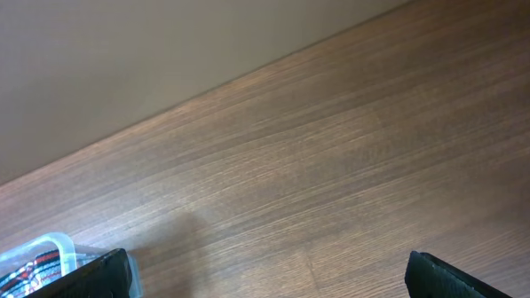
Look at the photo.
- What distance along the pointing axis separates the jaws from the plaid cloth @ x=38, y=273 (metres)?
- Something like 0.149 m.
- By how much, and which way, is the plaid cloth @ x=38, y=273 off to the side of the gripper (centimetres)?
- It's 25.0 cm left.
